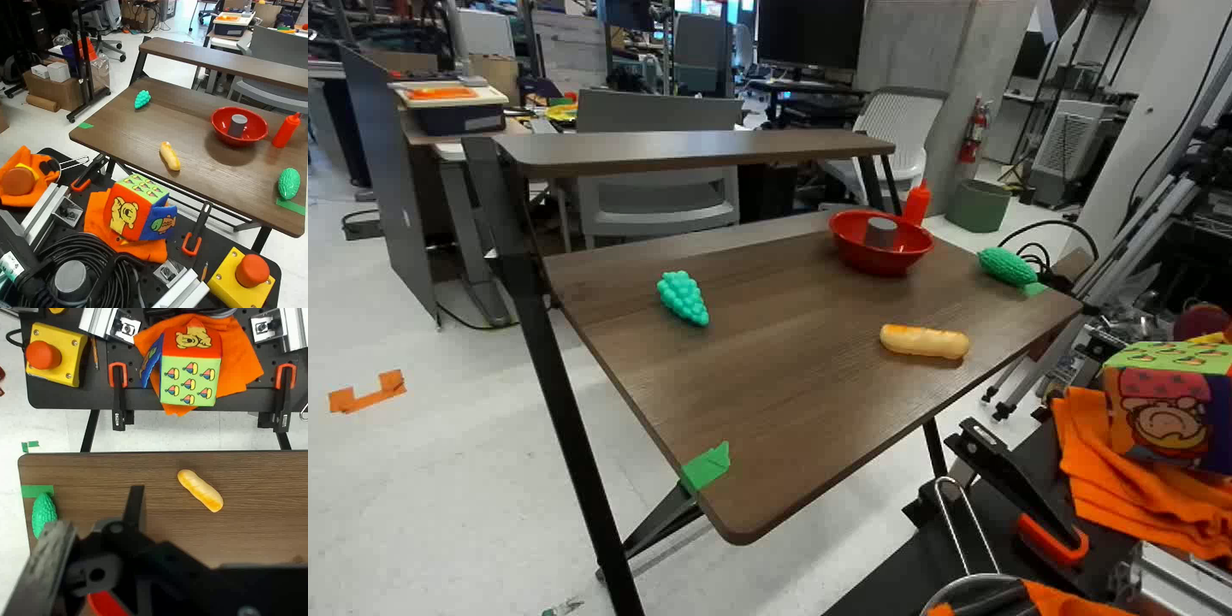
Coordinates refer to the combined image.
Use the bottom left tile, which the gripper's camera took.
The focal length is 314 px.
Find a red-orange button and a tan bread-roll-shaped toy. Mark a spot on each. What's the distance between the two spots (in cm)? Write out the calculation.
Red-orange button: at (43, 355), depth ≈ 44.1 cm
Tan bread-roll-shaped toy: at (199, 490), depth ≈ 53.9 cm
Gap across the image ≈ 30.2 cm
Depth gap = 53.9 - 44.1 = 9.8 cm
Distance = √(gap across the image² + depth gap²) = √(30.2² + 9.8²) = 31.8 cm
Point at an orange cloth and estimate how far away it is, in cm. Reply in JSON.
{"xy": [240, 376], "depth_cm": 49.9}
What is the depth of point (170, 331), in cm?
45.2
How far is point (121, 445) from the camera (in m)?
1.231
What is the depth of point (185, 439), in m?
1.218
